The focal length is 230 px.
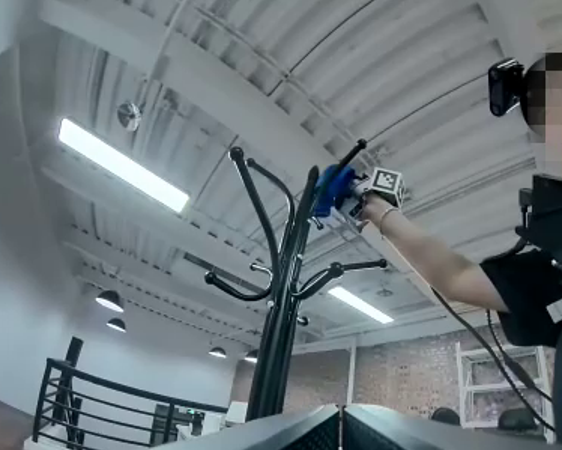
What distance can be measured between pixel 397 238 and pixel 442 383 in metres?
3.330

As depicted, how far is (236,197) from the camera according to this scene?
100.41 inches

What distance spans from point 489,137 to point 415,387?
3.347 metres

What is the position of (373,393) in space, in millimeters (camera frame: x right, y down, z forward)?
(1468, 2767, 2837)

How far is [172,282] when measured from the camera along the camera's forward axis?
4421 millimetres

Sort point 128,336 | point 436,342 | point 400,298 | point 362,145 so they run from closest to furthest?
point 362,145 < point 436,342 < point 400,298 < point 128,336

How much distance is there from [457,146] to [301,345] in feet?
16.286

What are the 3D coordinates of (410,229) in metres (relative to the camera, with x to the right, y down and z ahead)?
(0.268, -0.001, 0.428)

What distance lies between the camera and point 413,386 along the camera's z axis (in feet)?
7.885

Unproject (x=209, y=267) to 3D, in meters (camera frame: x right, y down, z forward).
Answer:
(-1.033, 0.568, 3.240)

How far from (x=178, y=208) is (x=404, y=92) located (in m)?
1.857

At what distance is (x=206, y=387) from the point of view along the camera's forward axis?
18.809 ft

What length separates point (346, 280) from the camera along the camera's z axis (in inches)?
126.79

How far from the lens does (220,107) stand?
4.878ft

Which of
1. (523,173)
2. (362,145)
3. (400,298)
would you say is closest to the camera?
(362,145)

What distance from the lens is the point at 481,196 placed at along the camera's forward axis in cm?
163.3

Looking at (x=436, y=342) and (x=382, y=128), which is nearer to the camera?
(x=382, y=128)

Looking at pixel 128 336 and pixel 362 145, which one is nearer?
pixel 362 145

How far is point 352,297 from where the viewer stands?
2363 mm

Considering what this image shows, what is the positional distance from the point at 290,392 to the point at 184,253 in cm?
391.0

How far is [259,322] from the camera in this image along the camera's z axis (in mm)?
4876

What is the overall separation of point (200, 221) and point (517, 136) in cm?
336.5

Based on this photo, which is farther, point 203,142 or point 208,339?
point 208,339
